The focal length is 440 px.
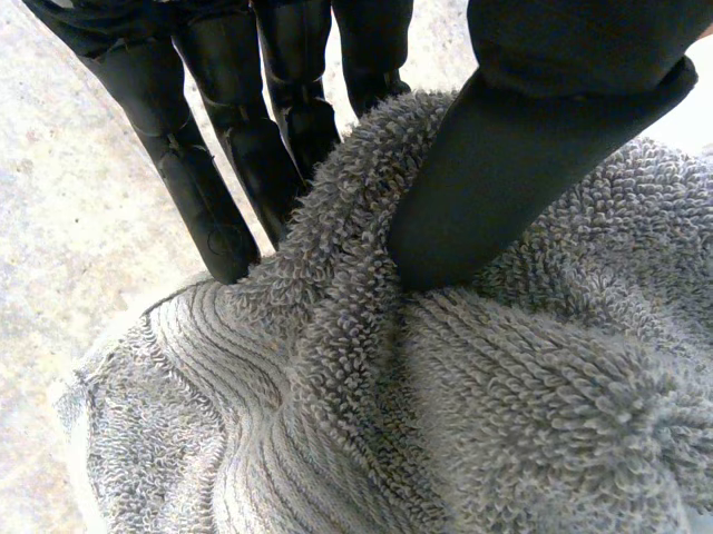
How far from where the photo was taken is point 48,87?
1.846 ft

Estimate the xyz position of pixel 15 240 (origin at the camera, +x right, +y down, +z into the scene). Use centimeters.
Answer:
(-42.7, -3.7, 54.1)

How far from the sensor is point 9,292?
21.10 inches

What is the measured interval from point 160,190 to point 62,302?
196 mm

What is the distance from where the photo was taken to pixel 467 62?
37.16 inches

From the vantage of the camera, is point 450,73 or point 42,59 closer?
point 42,59

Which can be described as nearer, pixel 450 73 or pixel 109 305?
pixel 109 305

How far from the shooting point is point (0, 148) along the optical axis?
537mm

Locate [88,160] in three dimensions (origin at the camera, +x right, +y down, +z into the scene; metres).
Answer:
(-0.362, -0.148, 0.583)

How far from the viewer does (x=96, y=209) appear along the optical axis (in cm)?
58.5

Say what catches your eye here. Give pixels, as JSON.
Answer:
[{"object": "towel", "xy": [501, 422]}]

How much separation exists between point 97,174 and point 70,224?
7.6cm

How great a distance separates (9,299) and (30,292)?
0.023 metres

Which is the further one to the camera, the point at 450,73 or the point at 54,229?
the point at 450,73

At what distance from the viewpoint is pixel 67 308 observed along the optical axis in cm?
56.5

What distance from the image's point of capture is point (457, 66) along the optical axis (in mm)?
928

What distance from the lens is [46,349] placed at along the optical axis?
0.552 meters
